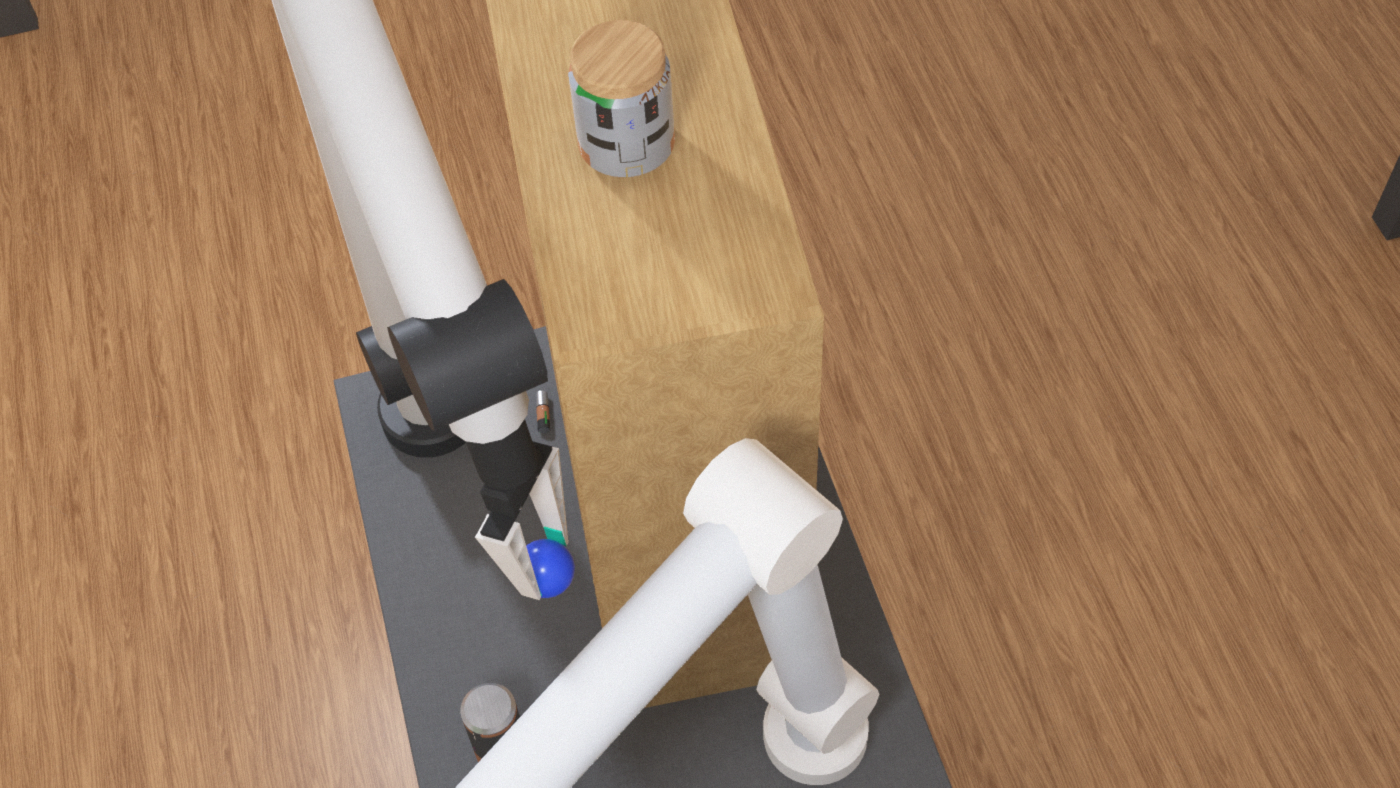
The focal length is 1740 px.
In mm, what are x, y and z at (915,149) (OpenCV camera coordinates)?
(416, -472, 3364)

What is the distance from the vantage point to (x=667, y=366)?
4.264ft

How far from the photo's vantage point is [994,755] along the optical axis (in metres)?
2.679

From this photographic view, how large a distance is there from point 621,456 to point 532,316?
181.0 centimetres

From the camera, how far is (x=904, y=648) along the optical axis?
278.3 centimetres

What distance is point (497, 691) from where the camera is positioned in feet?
5.475

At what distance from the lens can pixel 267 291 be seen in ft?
10.582

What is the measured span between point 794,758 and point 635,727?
0.172 metres

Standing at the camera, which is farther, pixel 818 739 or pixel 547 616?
pixel 547 616

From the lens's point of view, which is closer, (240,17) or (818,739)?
(818,739)

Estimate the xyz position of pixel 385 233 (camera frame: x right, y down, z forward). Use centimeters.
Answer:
(-23.7, -12.1, 131.1)

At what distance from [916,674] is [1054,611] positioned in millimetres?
253

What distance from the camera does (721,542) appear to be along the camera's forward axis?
1.262m

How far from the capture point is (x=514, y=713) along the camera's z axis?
1660 mm

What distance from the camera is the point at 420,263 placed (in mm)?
1303

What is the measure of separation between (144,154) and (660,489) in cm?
231.2

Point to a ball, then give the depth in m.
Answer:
[551,566], 1.554 m

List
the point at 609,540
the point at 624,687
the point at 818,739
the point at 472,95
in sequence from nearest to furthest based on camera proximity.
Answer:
the point at 624,687 < the point at 609,540 < the point at 818,739 < the point at 472,95
